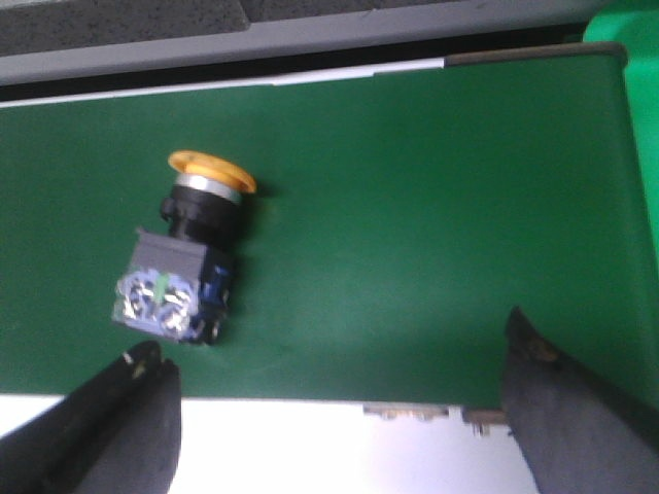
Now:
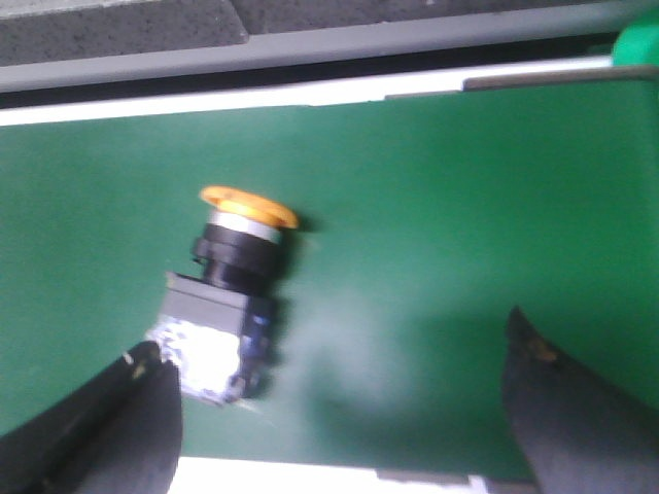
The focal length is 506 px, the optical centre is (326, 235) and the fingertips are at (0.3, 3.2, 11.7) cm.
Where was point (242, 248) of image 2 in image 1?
[204, 205]
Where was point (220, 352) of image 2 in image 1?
[183, 296]
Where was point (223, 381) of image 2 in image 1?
[185, 321]
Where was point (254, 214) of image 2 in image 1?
[216, 175]
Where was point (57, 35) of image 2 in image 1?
[73, 22]
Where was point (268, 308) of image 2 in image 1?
[229, 263]
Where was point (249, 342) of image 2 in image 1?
[210, 289]
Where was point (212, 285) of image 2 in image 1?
[177, 239]
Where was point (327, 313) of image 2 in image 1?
[285, 269]
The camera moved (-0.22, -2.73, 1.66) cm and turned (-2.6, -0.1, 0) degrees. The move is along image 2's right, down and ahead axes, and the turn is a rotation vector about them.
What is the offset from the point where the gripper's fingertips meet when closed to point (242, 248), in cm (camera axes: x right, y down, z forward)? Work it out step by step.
Match in image 1: (204, 205)
Lens distortion: small
With the camera's turn undone = (204, 205) rotated by (2.6, 0.1, 0) degrees = (204, 182)
Disparity in y = 182 - 248 = -66 px
Pixels from centre = 182 - 235 = -53 px
Depth = (focal length * move down - pixels from centre * move ahead) / disparity = (506 * (-2.73) - (-53) * 1.66) / (-66) = (-1381.38 - (-87.98)) / (-66) = -1293.4 / (-66) = 19.6 cm
Right of the camera = (x - centre x) * depth / focal length = (242 - 326) * 19.6 / 506 = -3.3 cm
Down from the camera = (y - centre y) * depth / focal length = (248 - 235) * 19.6 / 506 = 0.5 cm
Offset = (right, down, depth) - fingertips = (-3.3, 0.5, 19.6) - (0.3, 3.2, 11.7) = (-3.6, -2.7, 7.9) cm
Between the fingers? no
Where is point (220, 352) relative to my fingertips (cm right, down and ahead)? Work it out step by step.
Match in image 1: (183, 296)
Lens distortion: small
With the camera's turn undone = (183, 296) rotated by (2.6, 0.1, 0) degrees = (185, 273)
Disparity in y = 273 - 352 = -79 px
Pixels from centre = 273 - 235 = 38 px
Depth = (focal length * move down - pixels from centre * move ahead) / disparity = (506 * (-2.73) - 38 * 1.66) / (-79) = (-1381.38 - 63.08) / (-79) = -1444.46 / (-79) = 18.3 cm
Right of the camera = (x - centre x) * depth / focal length = (220 - 326) * 18.3 / 506 = -3.8 cm
Down from the camera = (y - centre y) * depth / focal length = (352 - 235) * 18.3 / 506 = 4.2 cm
Offset = (right, down, depth) - fingertips = (-3.8, 4.2, 18.3) - (0.3, 3.2, 11.7) = (-4.1, 1.0, 6.6) cm
Between the fingers? no
